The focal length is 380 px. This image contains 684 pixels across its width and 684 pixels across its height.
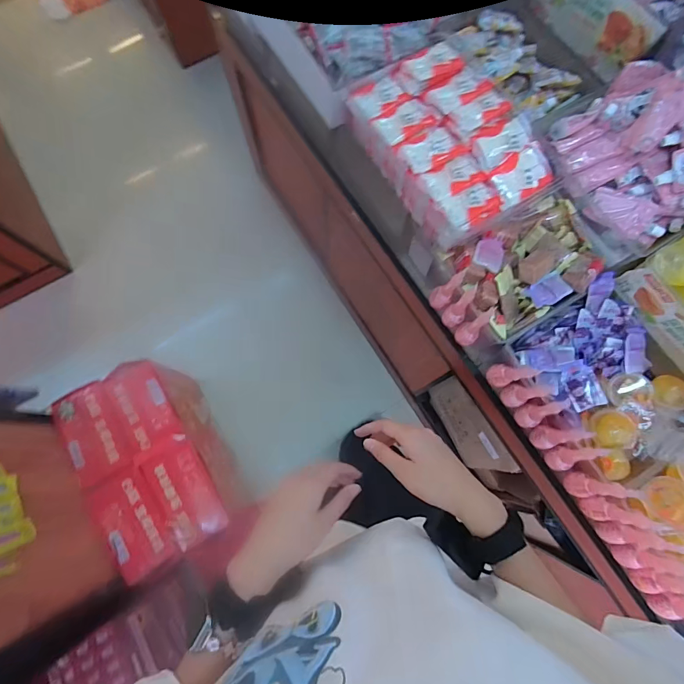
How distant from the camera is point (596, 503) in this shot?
649mm

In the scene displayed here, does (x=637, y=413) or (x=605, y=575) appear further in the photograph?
(x=605, y=575)

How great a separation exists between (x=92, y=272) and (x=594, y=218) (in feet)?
7.755

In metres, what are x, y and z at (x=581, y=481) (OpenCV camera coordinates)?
(0.419, 0.244, 0.669)

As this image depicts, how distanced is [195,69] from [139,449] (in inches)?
92.40

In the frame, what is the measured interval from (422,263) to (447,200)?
0.689 ft

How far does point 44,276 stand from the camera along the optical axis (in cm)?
159.1

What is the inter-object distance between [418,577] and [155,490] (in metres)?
0.946

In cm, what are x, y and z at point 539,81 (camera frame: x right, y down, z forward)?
(38.6, -51.0, 74.9)

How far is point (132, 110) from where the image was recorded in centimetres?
229.1

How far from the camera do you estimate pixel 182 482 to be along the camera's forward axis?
1.047m

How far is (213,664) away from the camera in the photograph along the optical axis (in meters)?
0.322

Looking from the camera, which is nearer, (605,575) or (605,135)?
(605,135)

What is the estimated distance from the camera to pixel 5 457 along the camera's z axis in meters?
0.948

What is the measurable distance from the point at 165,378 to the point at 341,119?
0.895m

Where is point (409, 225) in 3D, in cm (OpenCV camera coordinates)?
(13.6, -23.8, 77.8)

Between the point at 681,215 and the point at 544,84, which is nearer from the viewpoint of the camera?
the point at 681,215

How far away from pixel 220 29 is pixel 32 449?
4.171 feet

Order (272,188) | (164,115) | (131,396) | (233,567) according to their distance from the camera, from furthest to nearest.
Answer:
(164,115)
(272,188)
(131,396)
(233,567)

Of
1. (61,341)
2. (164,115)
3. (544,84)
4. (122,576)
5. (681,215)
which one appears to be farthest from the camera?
(164,115)

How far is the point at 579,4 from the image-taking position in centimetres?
72.5

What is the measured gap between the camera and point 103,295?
86.57 inches

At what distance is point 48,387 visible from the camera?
1852mm
